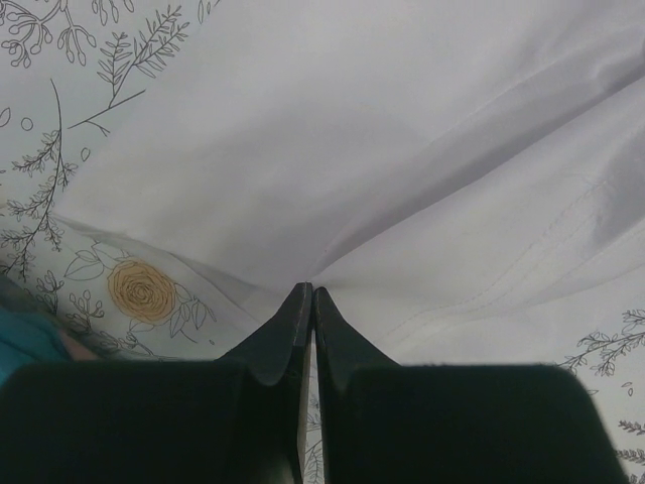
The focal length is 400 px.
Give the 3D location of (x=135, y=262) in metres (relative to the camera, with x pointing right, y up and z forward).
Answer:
(-0.095, -0.009, 0.209)

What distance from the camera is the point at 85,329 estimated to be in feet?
0.75

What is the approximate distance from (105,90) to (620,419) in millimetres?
310

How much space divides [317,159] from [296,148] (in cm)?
1.1

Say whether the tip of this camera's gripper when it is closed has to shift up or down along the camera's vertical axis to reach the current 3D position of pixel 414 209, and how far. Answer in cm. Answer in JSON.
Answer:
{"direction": "up", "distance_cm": 3.5}

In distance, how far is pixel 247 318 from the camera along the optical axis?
215 millimetres

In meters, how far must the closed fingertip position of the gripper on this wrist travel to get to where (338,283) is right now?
0.05

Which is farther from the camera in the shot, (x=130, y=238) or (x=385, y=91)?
(x=130, y=238)

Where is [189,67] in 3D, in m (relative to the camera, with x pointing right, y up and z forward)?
(-0.054, 0.078, 0.171)

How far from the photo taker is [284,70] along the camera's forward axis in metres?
0.17

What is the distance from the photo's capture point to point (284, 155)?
0.593 feet

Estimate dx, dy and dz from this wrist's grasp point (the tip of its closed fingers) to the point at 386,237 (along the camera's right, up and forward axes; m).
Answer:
(0.036, 0.022, 0.041)

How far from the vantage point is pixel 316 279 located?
202mm

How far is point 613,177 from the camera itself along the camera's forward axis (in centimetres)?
16.5

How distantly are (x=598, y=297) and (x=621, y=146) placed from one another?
7.2cm

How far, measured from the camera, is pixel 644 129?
0.16 m

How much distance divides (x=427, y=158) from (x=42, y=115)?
0.594 ft

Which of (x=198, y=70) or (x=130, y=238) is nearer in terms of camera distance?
(x=198, y=70)

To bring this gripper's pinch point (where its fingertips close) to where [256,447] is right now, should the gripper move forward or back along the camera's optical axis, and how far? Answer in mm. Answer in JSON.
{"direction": "back", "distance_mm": 106}

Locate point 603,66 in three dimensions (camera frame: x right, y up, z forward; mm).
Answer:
(114, 71, 155)

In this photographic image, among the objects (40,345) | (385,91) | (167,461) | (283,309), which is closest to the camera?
(167,461)

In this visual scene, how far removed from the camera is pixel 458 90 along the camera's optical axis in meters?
0.17

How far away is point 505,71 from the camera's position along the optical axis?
6.28 inches

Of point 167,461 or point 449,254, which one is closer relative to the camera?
point 167,461

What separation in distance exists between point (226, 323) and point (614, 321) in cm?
19.7

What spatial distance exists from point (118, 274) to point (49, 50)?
110 mm

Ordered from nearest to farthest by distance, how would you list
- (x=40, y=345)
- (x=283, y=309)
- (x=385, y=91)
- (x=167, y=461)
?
(x=167, y=461), (x=283, y=309), (x=385, y=91), (x=40, y=345)
